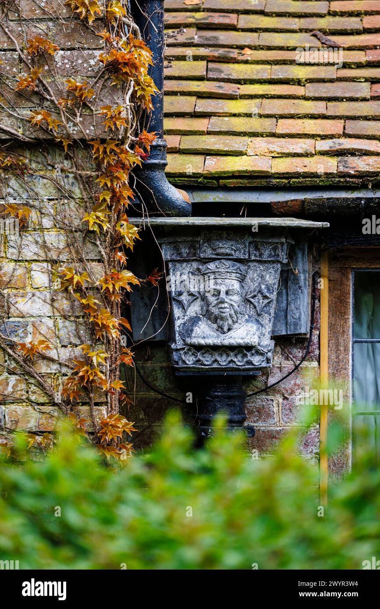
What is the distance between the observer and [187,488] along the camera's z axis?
240 centimetres

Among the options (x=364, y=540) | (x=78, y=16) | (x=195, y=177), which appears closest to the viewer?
(x=364, y=540)

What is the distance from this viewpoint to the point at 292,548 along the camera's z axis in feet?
7.01

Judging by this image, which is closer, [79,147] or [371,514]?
[371,514]

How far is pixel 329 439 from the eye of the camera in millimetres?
2406

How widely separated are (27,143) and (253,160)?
64.9 inches

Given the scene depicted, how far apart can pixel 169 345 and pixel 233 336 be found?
2.25 feet

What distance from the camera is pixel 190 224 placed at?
613 cm

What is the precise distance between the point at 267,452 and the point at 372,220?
1.43 metres

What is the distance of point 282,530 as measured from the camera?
215cm

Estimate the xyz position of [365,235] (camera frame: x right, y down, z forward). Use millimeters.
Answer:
(969, -379, 7133)

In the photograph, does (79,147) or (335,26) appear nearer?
(79,147)

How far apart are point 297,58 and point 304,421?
228 inches

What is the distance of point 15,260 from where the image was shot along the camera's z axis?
5.84 meters

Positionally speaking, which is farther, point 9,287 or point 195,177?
point 195,177

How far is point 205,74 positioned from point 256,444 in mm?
2238

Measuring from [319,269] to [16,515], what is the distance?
5.29 m

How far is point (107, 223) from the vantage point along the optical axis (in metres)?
5.75

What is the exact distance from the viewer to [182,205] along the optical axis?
6566 millimetres

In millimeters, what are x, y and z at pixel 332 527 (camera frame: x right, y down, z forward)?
(245, 384, 2223)

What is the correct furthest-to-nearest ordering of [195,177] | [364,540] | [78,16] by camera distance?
1. [195,177]
2. [78,16]
3. [364,540]

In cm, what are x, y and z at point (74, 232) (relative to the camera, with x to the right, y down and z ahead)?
(-52, -32, 582)

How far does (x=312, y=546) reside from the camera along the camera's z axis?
2203mm
